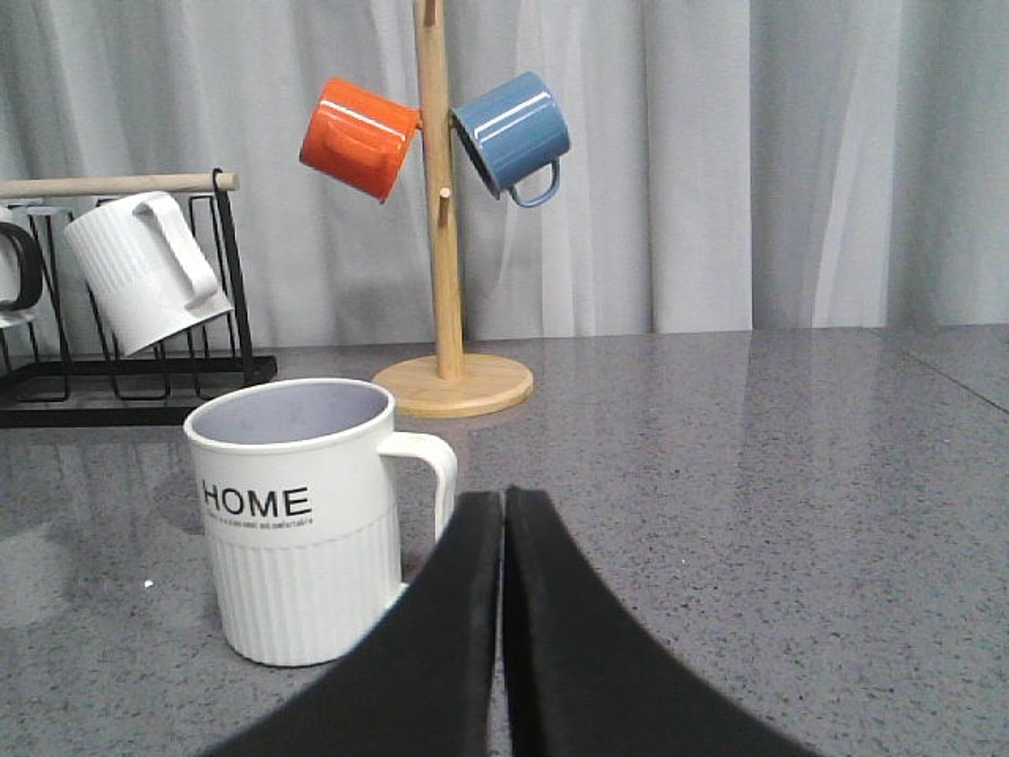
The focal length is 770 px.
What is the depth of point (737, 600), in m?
0.34
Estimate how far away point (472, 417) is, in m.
0.57
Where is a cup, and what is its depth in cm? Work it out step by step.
Pixel: (295, 488)
Endpoints: (209, 539), (453, 491)
Size in pixels = sqrt((453 - 209)^2 + (539 - 491)^2) = 249 px
Physical size ≈ 9.3 cm
Depth = focal length * physical size / size in pixels = 770 * 9.3 / 249 = 28.8 cm
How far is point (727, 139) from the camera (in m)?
0.69
